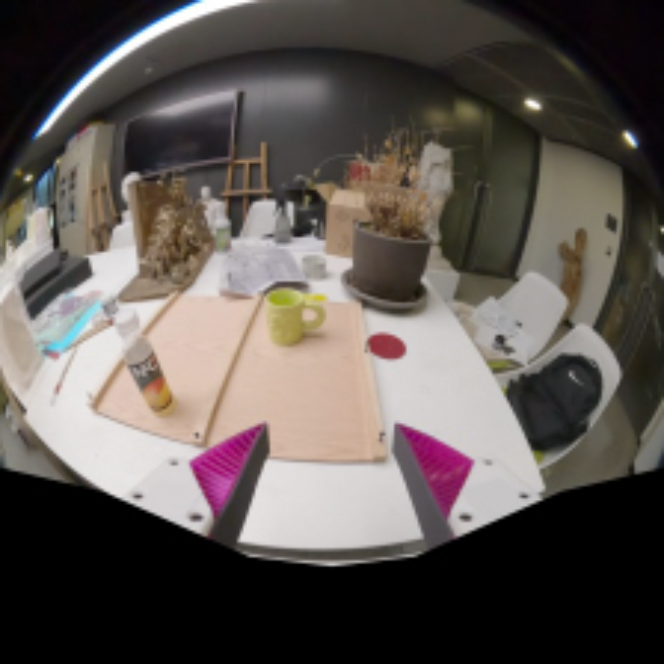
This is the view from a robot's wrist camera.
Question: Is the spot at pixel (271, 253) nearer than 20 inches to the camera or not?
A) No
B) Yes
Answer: A)

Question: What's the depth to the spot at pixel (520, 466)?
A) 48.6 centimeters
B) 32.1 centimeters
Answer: B)

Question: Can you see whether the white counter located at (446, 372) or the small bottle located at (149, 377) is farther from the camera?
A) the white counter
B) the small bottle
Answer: A)

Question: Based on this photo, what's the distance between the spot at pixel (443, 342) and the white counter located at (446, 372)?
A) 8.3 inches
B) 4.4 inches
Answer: B)

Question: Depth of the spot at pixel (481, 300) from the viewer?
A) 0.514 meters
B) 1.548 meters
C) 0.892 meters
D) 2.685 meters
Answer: D)

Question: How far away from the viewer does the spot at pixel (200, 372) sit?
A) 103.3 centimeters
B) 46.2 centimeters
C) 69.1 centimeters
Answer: B)

